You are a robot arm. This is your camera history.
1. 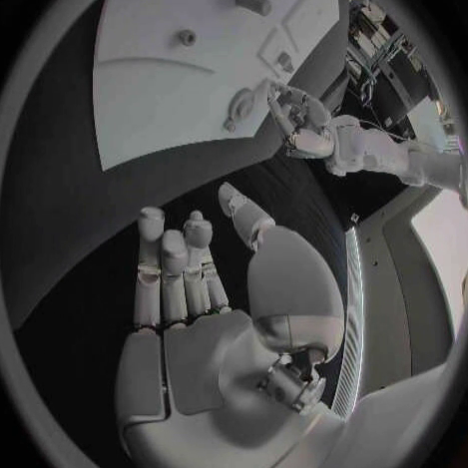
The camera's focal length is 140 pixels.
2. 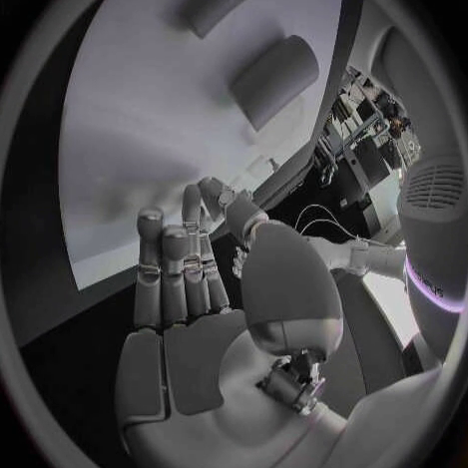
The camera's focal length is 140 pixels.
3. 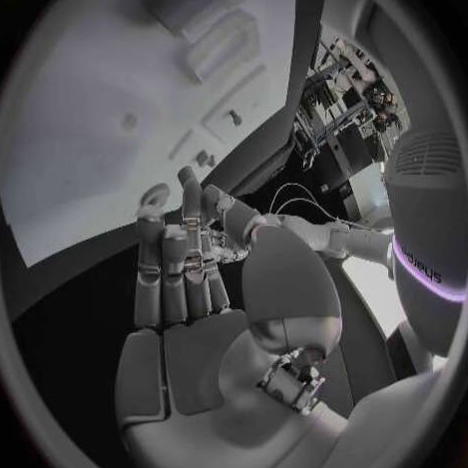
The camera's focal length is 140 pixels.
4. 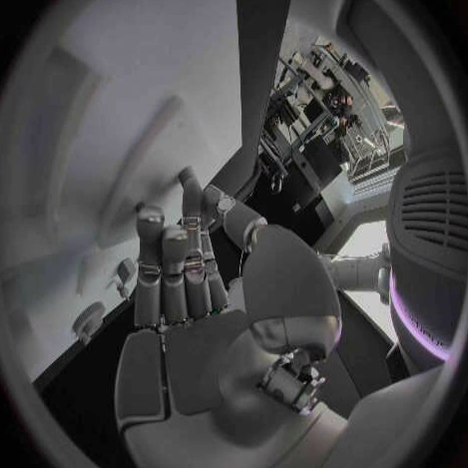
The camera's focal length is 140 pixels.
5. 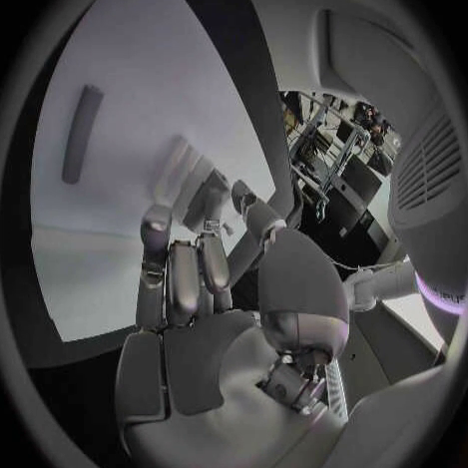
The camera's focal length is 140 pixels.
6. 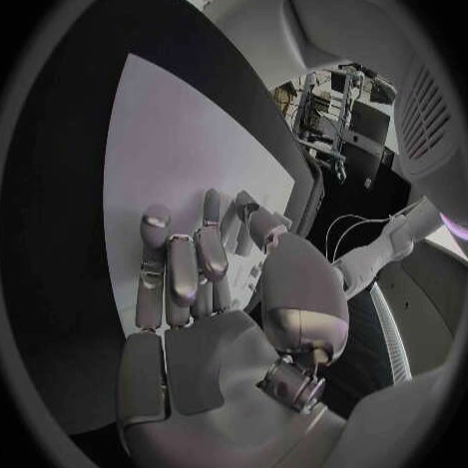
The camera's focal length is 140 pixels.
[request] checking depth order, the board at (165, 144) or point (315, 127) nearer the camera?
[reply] Closer: the board at (165, 144)
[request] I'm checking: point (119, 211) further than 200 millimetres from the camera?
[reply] No.
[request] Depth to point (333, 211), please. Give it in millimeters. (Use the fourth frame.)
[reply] It's roughly 3196 millimetres from the lens.
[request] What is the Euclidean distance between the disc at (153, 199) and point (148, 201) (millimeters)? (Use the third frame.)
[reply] About 9 millimetres, straight-line.
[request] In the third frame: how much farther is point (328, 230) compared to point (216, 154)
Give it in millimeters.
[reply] Roughly 159 millimetres.
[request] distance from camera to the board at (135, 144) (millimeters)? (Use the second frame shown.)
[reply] Around 66 millimetres.
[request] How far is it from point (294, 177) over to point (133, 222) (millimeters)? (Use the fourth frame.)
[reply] Looks like 1234 millimetres.
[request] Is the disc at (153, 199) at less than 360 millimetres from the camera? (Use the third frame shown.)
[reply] Yes.
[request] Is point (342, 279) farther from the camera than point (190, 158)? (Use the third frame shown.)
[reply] Yes.
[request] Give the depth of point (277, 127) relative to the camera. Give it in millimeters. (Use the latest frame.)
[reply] It's 179 millimetres away.
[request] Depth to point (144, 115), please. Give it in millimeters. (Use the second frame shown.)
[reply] I'd estimate 57 millimetres.
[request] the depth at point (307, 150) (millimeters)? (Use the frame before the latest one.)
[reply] The camera is 1034 millimetres from point (307, 150).
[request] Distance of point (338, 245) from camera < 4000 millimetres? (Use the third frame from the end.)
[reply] Yes.
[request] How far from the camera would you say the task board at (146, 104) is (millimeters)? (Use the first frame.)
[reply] 108 millimetres or so.
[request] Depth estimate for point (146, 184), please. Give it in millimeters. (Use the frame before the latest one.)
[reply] About 104 millimetres from the camera.
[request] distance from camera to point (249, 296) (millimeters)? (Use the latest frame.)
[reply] It's 411 millimetres away.
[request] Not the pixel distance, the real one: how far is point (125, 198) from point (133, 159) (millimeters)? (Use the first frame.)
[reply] Roughly 69 millimetres.
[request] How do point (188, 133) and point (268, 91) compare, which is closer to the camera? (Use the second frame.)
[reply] Should be point (268, 91).
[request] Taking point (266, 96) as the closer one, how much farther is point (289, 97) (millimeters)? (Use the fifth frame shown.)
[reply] Close to 687 millimetres.
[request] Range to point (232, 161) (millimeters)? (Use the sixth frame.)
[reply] It's about 138 millimetres away.
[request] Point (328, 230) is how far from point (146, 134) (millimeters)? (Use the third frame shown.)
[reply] Somewhere around 567 millimetres.
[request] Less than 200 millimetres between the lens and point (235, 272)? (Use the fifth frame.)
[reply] No.
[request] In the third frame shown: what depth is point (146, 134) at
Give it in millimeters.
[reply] Approximately 116 millimetres.
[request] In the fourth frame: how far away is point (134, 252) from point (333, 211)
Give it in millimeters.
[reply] Around 4291 millimetres.
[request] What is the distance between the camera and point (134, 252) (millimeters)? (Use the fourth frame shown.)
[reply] It's 149 millimetres away.
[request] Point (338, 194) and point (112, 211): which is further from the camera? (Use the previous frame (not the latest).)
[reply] Point (338, 194).
